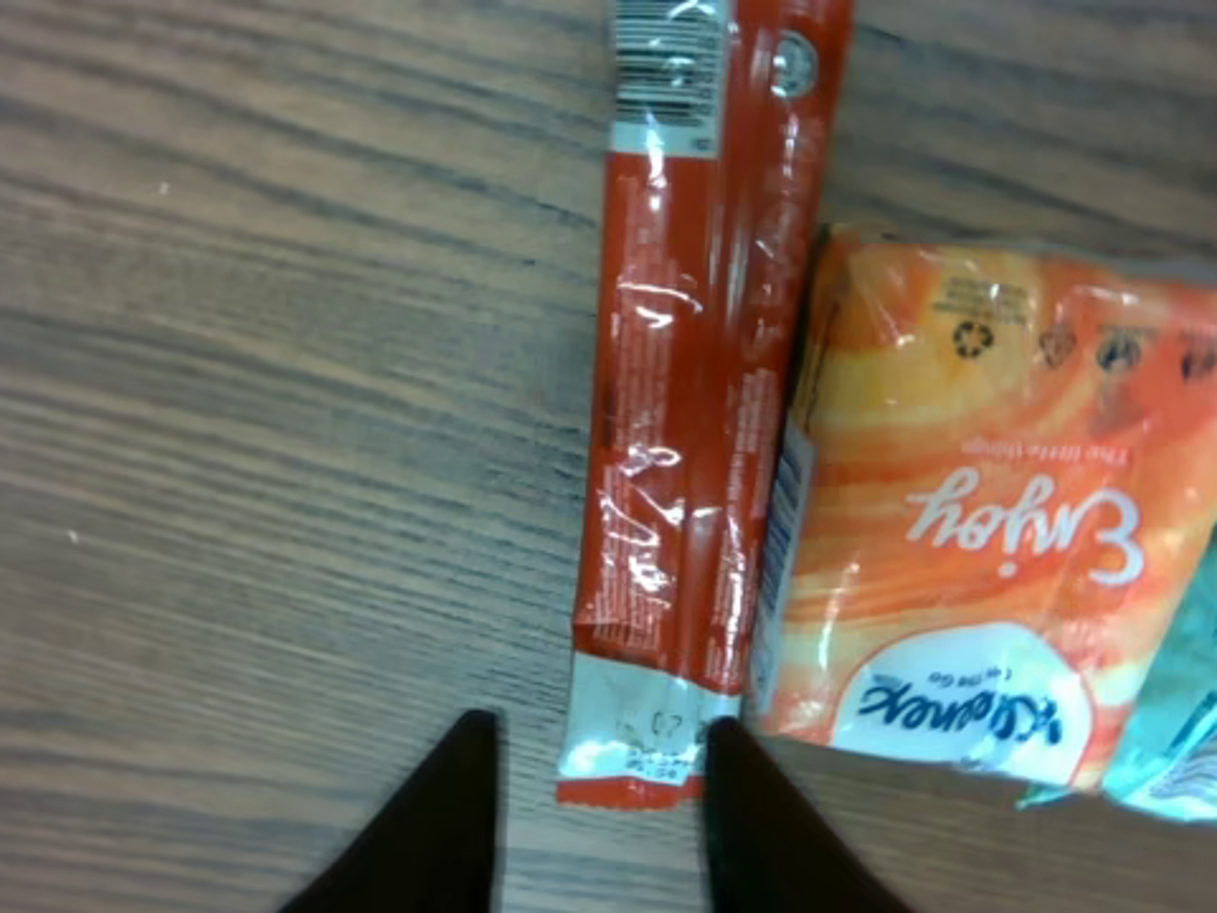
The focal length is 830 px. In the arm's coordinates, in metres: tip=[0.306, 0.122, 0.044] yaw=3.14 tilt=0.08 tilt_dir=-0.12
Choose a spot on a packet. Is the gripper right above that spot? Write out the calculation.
Packet: at (1030, 401)
Where the gripper would land: (620, 650)
Offset right in the picture ≈ 0.048 m
Offset up in the picture ≈ 0.037 m
Picture right, in the arm's axes = (cos(yaw), sin(yaw)) = (cos(3.14), sin(3.14)) = (-1.000, 0.002)
Picture up, in the arm's axes = (-sin(yaw), cos(yaw)) = (-0.002, -1.000)
Move = offset right · picture right + offset up · picture up = 0.048 · (-1.000, 0.002) + 0.037 · (-0.002, -1.000) = (-0.048, -0.037) m
Goal = tip + move = (0.306, 0.122) + (-0.048, -0.037) = (0.258, 0.085) m
Distance to move = √((-0.048)² + (-0.037)²) = 0.061 m
Lined up (within 0.02 m)? 0.061 ≥ 0.02, so no
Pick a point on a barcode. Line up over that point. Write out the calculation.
Barcode: at (675, 64)
Where the gripper would land: (620, 650)
Offset right in the picture ≈ 0.005 m
Offset up in the picture ≈ 0.073 m
Picture right, in the arm's axes = (cos(yaw), sin(yaw)) = (cos(3.14), sin(3.14)) = (-1.000, 0.002)
Picture up, in the arm's axes = (-sin(yaw), cos(yaw)) = (-0.002, -1.000)
Move = offset right · picture right + offset up · picture up = 0.005 · (-1.000, 0.002) + 0.073 · (-0.002, -1.000) = (-0.005, -0.073) m
Goal = tip + move = (0.306, 0.122) + (-0.005, -0.073) = (0.301, 0.049) m
Distance to move = √((-0.005)² + (-0.073)²) = 0.073 m
Already lined up (within 0.02 m)? 0.073 ≥ 0.02, so no
